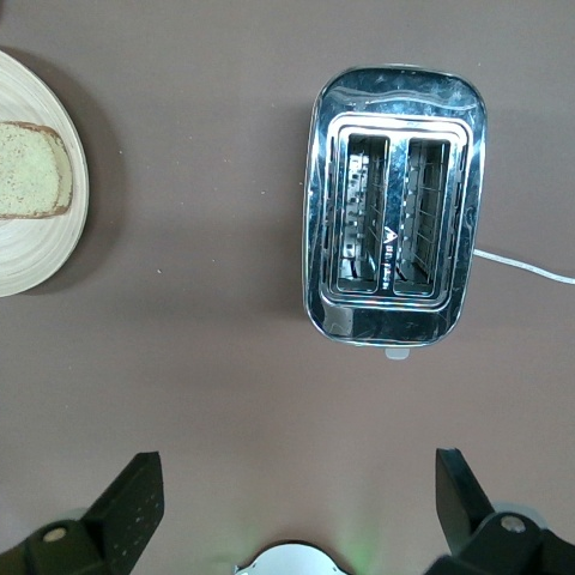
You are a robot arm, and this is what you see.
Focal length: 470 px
width of the toaster more than 9 cm? yes
Using the toaster as the anchor, say whether the toast is right or left of it in the image. left
